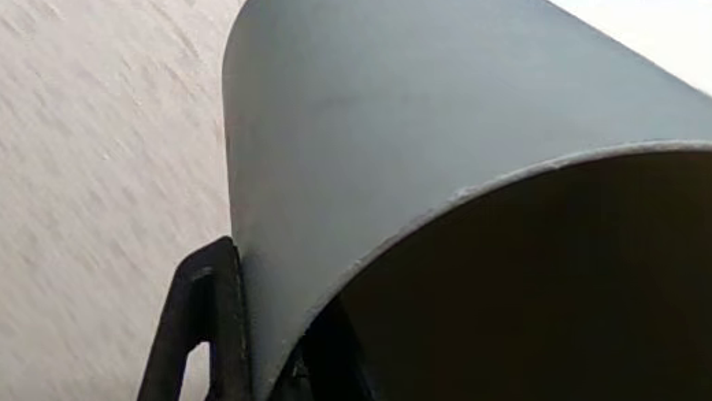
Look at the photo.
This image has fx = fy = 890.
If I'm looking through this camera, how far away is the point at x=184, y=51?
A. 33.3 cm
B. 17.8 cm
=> A.
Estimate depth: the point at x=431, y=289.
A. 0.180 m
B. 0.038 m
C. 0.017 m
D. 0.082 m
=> A.
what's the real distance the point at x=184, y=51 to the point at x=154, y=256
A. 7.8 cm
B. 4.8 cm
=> A.
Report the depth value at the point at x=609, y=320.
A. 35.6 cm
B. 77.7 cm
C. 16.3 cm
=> C.
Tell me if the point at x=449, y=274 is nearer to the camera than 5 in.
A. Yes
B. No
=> B.
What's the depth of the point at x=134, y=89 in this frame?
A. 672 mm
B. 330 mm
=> B.
